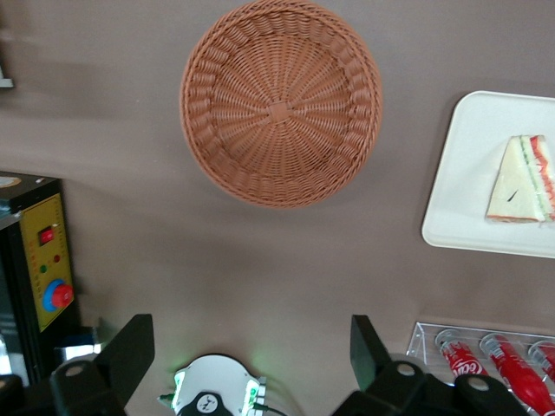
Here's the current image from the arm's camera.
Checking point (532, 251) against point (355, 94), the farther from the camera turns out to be point (532, 251).
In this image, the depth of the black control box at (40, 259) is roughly 564 millimeters.
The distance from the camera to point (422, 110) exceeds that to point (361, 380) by 400 millimeters.
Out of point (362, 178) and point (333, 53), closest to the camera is point (333, 53).
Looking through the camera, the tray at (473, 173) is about 562 millimeters away.
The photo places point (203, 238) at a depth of 631 millimeters.
